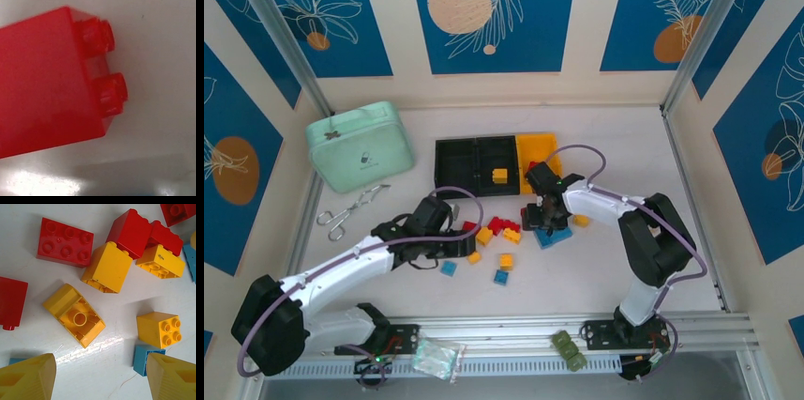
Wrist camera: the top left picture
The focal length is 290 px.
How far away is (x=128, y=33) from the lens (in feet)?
0.316

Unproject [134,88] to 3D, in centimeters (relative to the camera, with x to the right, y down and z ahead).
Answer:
(1.2, -0.3, 9.9)

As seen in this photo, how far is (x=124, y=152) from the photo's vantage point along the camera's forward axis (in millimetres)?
104

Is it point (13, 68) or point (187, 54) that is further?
point (187, 54)

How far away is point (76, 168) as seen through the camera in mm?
109

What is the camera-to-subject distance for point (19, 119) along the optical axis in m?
0.074

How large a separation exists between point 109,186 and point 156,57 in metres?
0.050

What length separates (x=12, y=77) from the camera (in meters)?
0.072

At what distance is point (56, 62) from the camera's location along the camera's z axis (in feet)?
0.228

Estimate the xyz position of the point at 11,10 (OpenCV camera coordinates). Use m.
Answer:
(-0.029, -0.029, 0.102)

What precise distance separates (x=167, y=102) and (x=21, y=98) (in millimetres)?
49

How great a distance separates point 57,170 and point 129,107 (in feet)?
0.122

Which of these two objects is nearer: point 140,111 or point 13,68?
point 13,68

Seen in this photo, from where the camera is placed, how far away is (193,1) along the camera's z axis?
91 millimetres

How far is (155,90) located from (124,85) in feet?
0.044

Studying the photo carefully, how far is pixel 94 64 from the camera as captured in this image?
78mm

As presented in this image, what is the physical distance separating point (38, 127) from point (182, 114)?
5.0cm

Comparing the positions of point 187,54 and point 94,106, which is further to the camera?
point 187,54

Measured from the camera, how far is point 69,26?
0.222ft

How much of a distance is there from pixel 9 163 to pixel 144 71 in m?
0.063

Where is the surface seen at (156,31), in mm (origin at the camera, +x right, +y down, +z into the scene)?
(18, -21, 95)
